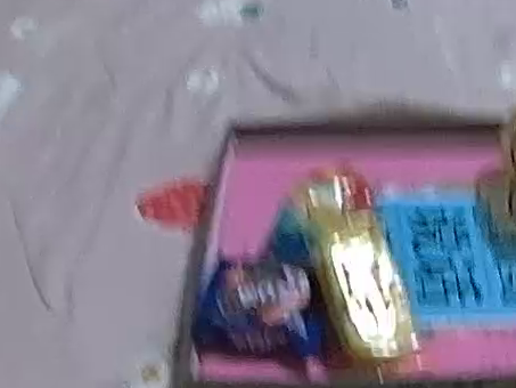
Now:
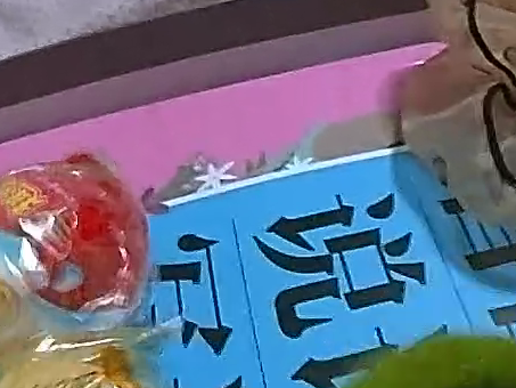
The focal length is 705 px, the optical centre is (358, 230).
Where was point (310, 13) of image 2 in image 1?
[445, 132]
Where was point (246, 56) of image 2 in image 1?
[413, 146]
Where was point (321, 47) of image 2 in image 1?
[447, 148]
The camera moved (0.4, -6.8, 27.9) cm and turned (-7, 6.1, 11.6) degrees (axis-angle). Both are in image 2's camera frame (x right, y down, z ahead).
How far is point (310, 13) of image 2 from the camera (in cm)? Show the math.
In image 1: (445, 132)
Lens distortion: too large to triangulate
Depth by eye ≈ 23.0 cm
